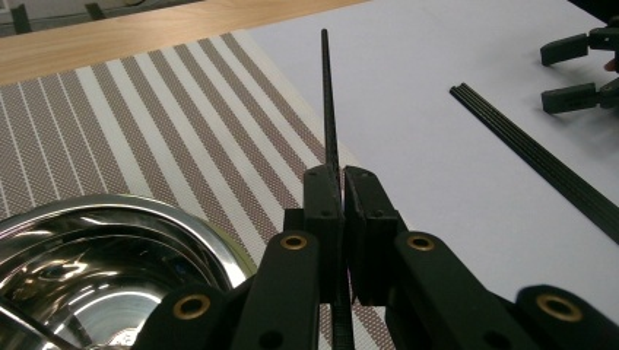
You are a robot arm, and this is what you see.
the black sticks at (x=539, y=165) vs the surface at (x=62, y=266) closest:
surface at (x=62, y=266)
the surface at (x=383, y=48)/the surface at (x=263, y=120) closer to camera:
surface at (x=263, y=120)
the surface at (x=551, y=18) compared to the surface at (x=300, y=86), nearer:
surface at (x=300, y=86)
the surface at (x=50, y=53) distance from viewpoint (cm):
28
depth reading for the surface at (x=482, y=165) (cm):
27
